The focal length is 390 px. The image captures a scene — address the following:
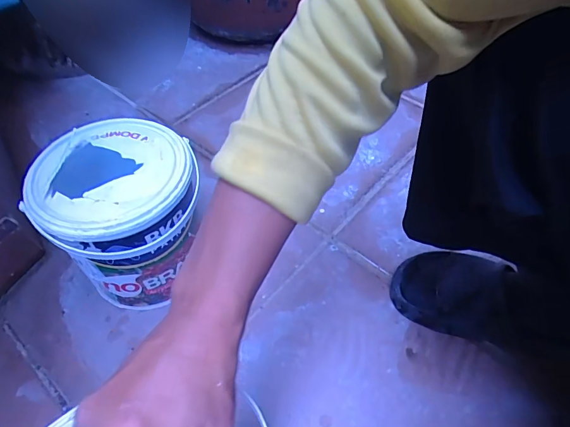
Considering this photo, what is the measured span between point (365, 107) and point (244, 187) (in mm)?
91

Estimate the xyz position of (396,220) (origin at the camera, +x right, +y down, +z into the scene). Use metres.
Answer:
(0.182, 0.011, 0.631)

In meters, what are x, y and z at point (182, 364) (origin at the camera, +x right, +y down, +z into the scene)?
(-0.055, 0.080, 0.205)

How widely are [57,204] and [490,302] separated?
51.4 centimetres

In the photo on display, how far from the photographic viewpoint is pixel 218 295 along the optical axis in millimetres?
222

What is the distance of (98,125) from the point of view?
0.48m

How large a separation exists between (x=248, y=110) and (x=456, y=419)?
437 mm

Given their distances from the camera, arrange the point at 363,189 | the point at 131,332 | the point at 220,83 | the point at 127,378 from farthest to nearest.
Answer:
1. the point at 220,83
2. the point at 363,189
3. the point at 131,332
4. the point at 127,378

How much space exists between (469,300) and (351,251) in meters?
0.17

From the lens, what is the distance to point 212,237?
23.6cm

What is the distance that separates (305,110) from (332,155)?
3.4 centimetres

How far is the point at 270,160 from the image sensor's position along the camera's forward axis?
0.22 metres

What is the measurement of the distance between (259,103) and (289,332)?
36.6 cm

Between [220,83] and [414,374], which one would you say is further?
[220,83]

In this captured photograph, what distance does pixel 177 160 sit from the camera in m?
0.45

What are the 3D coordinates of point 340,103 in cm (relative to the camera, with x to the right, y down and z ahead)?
(3.3, -6.6, 23.0)

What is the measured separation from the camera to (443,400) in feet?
1.53

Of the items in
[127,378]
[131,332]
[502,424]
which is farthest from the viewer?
[131,332]

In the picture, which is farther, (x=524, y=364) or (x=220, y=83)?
(x=220, y=83)

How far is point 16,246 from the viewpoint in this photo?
537 mm

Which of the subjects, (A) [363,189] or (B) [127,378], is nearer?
(B) [127,378]

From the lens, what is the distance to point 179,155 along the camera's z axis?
0.45 m

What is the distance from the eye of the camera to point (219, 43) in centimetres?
95.4
